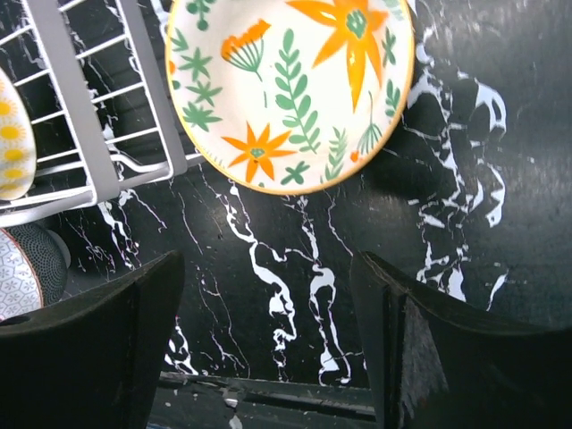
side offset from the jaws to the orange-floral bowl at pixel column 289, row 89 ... right 1.1 cm
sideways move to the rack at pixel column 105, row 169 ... left 7.5 cm
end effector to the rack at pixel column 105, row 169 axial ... 3.9 cm
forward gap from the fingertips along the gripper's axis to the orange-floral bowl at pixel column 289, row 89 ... 10.9 cm
